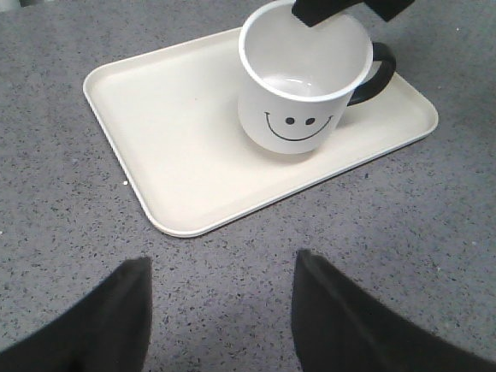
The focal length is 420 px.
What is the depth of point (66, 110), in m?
0.408
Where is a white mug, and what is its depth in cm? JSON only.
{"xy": [306, 72], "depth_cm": 36.7}
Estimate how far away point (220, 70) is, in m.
0.453
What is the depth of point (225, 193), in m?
0.356
